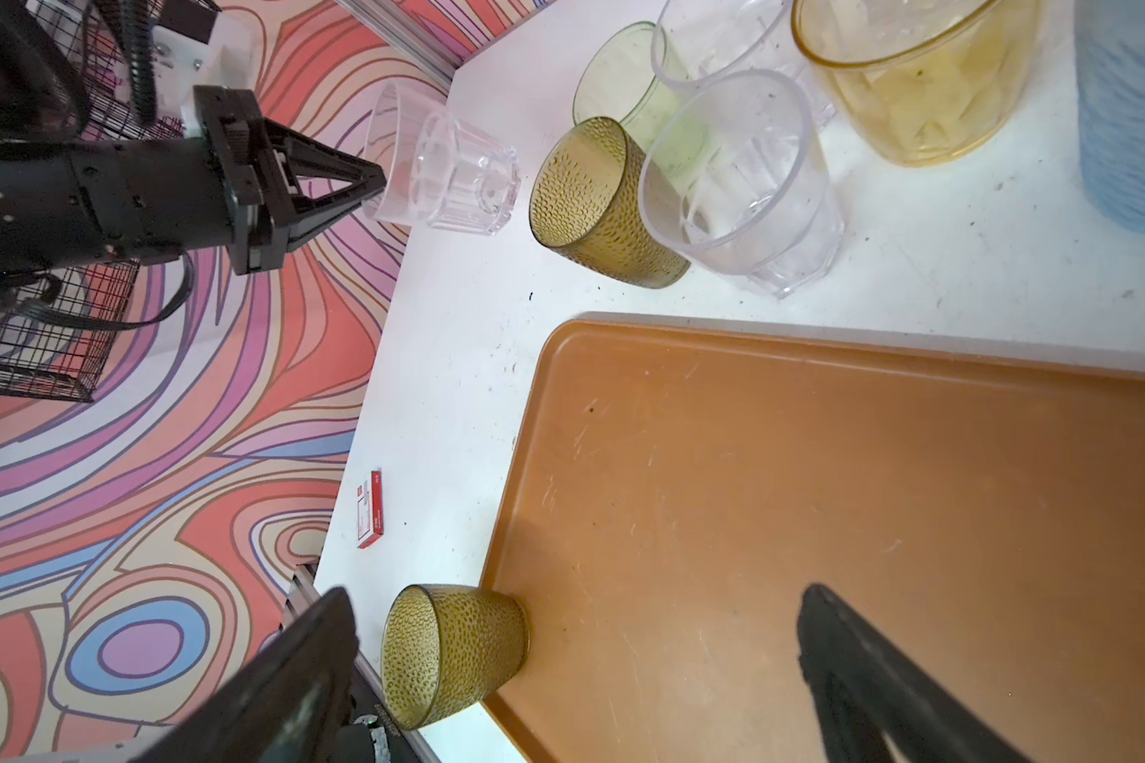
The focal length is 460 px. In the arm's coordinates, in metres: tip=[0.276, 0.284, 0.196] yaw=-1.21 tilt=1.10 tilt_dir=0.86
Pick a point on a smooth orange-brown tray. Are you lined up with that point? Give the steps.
Smooth orange-brown tray: pixel (1026, 511)
Going straight down, the gripper lands at: (829, 589)
Error right in the image ≈ 0.076 m
Error up in the image ≈ 0.026 m
Image right, in the arm's axes = (cos(yaw), sin(yaw)) = (cos(-1.21), sin(-1.21)) = (0.353, -0.936)
Image up, in the arm's axes = (-sin(yaw), cos(yaw)) = (0.936, 0.353)
Move = error right × image right + error up × image up = 0.076 × (0.353, -0.936) + 0.026 × (0.936, 0.353) = (0.051, -0.062) m
Target = tip + move = (0.276, 0.284) + (0.051, -0.062) = (0.327, 0.222) m
Length of the move = √(0.051² + (-0.062)²) = 0.080 m
Lined up (within 0.02 m)? 0.080 ≥ 0.02, so no
